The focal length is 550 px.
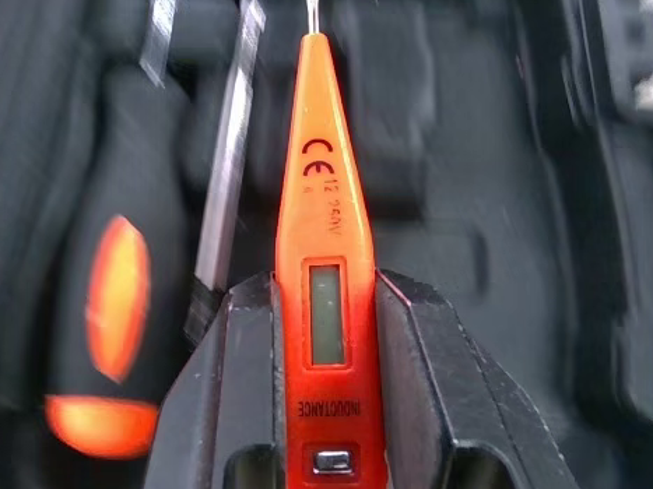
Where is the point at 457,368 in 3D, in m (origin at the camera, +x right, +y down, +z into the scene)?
(0.016, 0.015, 0.068)

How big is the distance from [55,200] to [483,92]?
10.8 centimetres

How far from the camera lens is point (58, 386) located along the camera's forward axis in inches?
3.93

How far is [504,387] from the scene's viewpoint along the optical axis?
6.8cm

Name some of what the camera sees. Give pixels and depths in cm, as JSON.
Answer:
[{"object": "slim orange tester screwdriver", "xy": [315, 247], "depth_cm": 9.4}]

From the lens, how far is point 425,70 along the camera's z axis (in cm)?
13.1

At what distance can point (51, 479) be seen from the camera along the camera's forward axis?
97mm

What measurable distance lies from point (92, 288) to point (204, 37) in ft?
0.218

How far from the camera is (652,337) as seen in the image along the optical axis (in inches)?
4.48

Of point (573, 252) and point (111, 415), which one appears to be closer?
point (111, 415)

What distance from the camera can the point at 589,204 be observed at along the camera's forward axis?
0.130m

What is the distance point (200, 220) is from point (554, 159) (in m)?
0.086

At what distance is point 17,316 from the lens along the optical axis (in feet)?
0.335

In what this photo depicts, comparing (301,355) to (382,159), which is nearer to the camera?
(301,355)

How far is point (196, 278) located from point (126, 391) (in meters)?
0.027

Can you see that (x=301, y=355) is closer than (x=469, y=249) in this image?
Yes

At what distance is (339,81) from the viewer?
0.129 metres

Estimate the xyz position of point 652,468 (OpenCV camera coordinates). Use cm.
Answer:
(6.3, 4.4, 11.1)
